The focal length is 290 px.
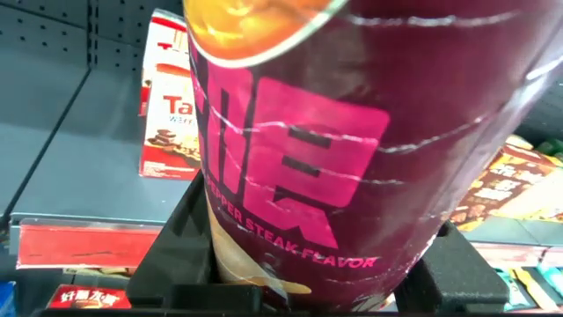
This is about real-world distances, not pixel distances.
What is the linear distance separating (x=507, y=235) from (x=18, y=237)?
2.218 ft

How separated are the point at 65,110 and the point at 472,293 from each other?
40.6 centimetres

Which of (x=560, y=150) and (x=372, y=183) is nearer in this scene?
(x=372, y=183)

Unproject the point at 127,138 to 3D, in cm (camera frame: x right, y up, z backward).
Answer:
(-17.8, 2.2, -33.6)

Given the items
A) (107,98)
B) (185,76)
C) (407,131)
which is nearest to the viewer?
(407,131)

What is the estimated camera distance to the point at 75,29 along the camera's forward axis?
38.4 centimetres

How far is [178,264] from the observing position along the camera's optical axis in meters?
0.075

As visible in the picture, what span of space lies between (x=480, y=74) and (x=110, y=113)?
39.9 centimetres

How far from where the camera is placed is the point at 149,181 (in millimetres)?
305

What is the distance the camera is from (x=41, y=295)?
0.503 m

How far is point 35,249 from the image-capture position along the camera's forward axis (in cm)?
23.6

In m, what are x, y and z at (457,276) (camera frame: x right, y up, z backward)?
(0.045, -0.030, -0.072)

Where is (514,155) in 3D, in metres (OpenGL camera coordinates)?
(0.286, 0.003, -0.349)

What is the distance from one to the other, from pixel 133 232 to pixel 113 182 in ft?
0.198

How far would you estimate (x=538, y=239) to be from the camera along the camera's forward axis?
542 millimetres

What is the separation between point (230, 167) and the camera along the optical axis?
0.186 ft

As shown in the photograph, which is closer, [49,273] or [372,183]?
[372,183]

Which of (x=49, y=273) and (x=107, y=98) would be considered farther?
(x=49, y=273)

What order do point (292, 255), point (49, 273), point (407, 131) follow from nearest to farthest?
point (407, 131)
point (292, 255)
point (49, 273)

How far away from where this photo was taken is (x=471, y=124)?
0.042 m

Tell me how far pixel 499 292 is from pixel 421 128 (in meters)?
0.056

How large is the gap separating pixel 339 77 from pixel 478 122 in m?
0.022

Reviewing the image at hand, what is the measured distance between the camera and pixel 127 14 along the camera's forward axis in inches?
15.19
